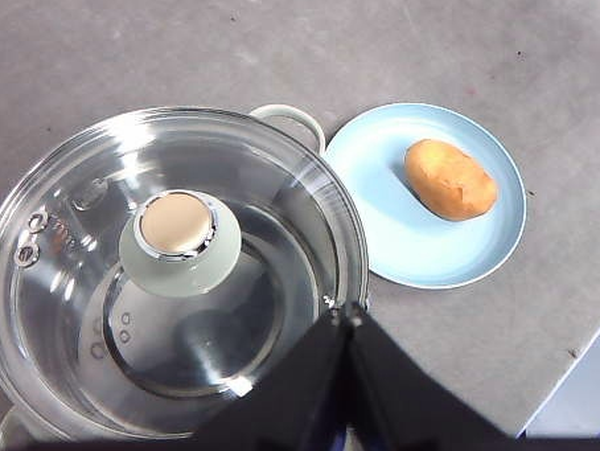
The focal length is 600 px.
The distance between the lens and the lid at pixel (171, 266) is 0.352m.
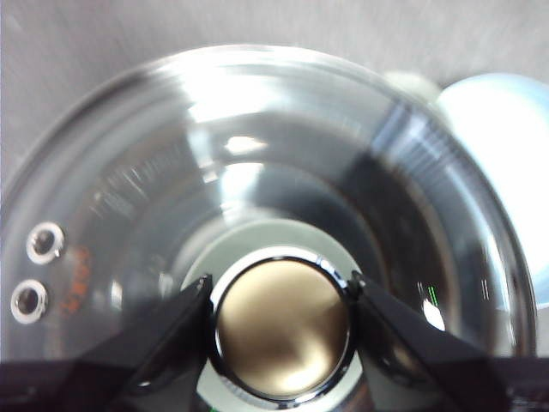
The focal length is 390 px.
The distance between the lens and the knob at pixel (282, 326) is 0.106m.
